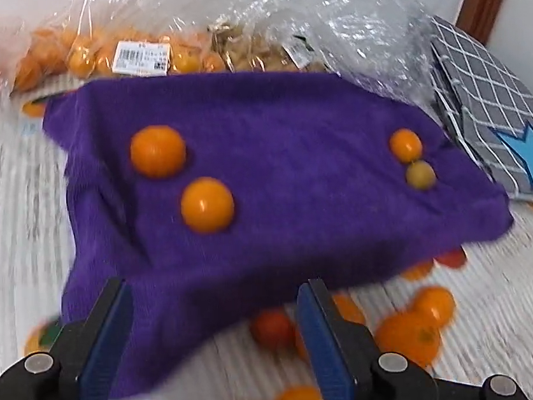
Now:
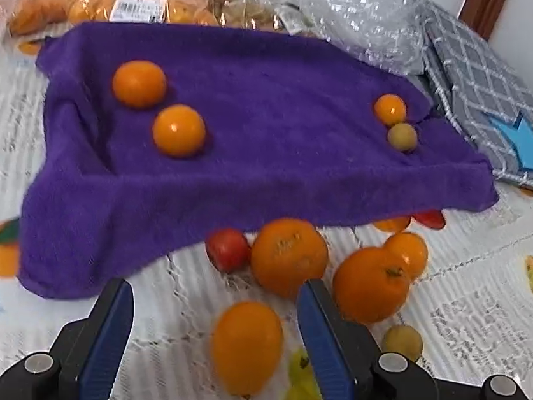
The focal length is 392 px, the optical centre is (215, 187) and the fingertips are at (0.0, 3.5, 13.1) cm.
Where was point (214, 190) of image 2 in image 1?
[249, 266]
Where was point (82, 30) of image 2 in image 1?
[89, 92]
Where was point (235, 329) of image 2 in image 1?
out of view
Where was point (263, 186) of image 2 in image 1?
[296, 252]
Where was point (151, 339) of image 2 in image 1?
out of view
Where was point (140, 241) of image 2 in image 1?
[186, 333]
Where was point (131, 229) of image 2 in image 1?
[177, 325]
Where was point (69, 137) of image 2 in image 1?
[100, 232]
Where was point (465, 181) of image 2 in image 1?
[483, 216]
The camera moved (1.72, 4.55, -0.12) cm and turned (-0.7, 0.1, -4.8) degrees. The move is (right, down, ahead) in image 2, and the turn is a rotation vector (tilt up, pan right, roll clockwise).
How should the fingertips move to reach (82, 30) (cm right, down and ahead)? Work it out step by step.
In image 1: (89, 92)
Lens distortion: too large to triangulate
Depth ≈ 30.6 cm
Right of the camera ≈ -11.5 cm
Down from the camera ≈ -13.5 cm
Offset = (right, down, depth) - fingertips = (-11.5, -13.5, 30.6) - (0.0, 3.5, 13.1) = (-11.5, -17.0, 17.5) cm
Is that point where the fingertips would close? no
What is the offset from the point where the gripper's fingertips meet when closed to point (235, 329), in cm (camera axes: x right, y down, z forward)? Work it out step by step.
In image 1: out of view, so can't triangulate
Depth ≈ 15.9 cm
Right of the camera ≈ 0.8 cm
Down from the camera ≈ 6.0 cm
Offset = (right, down, depth) - fingertips = (0.8, 6.0, 15.9) - (0.0, 3.5, 13.1) = (0.8, 2.5, 2.8) cm
Is that point where the fingertips would close? no
